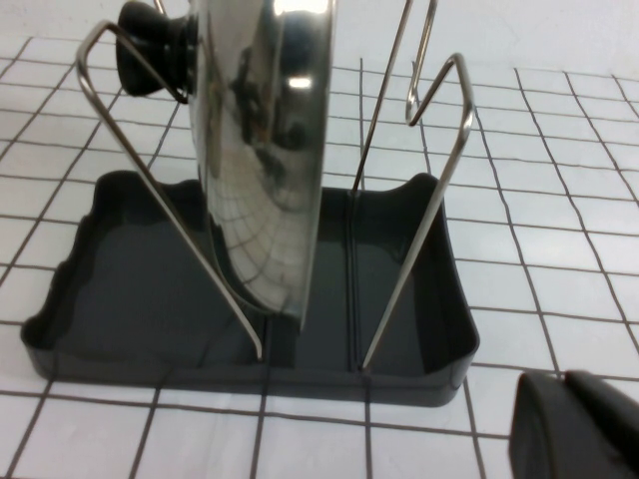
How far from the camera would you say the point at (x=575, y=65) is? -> About 0.674 m
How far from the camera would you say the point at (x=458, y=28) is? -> About 0.643 m
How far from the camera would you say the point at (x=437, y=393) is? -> About 0.341 m
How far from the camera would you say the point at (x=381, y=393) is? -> About 0.341 m
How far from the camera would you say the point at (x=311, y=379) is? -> About 0.334 m
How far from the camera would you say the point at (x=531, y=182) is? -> About 0.524 m
